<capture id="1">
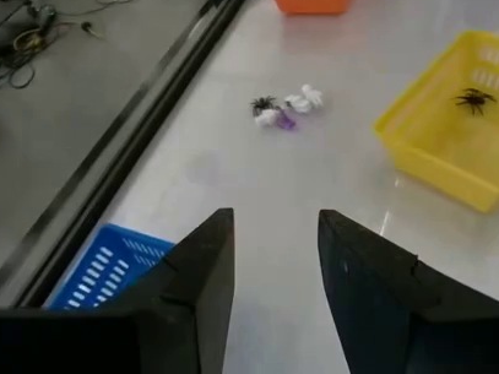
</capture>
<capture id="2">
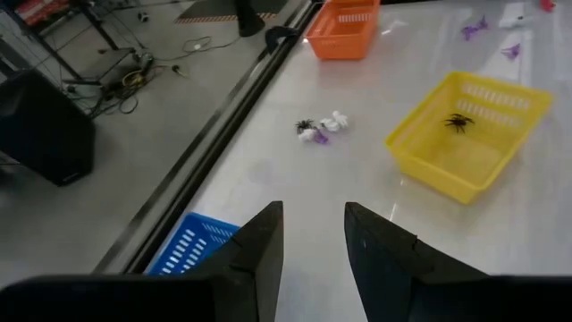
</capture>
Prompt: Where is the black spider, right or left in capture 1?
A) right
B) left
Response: A)

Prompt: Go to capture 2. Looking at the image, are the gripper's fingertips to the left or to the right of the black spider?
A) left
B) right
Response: A)

